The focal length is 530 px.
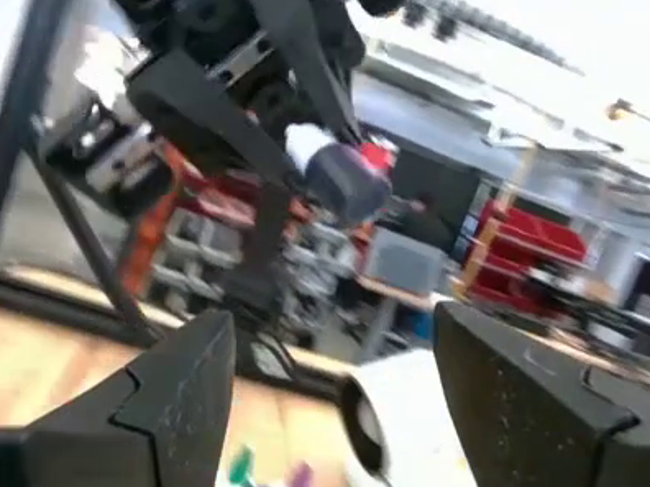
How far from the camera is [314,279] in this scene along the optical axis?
7.629ft

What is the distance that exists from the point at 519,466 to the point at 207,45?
18.5 cm

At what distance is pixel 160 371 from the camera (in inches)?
2.85

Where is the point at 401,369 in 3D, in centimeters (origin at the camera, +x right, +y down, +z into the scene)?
(7.6, 12.8, 54.9)

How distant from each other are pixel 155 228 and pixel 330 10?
7.565 ft

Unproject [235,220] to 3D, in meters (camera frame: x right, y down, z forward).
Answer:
(-0.388, -0.098, 2.250)

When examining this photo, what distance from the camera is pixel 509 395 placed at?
0.08m

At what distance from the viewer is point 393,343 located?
2840 millimetres

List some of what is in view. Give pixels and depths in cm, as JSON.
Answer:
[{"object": "bottle", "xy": [335, 166], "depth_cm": 16.0}]

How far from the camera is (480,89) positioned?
16.033 feet

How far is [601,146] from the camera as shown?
5108 millimetres

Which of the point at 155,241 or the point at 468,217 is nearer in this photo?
the point at 155,241

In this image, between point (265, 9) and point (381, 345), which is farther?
point (381, 345)

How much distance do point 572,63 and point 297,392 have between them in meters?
4.73

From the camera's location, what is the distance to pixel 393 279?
2387 mm

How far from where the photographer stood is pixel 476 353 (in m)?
0.09

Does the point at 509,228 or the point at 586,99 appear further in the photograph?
the point at 586,99

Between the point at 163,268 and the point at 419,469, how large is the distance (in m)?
1.91
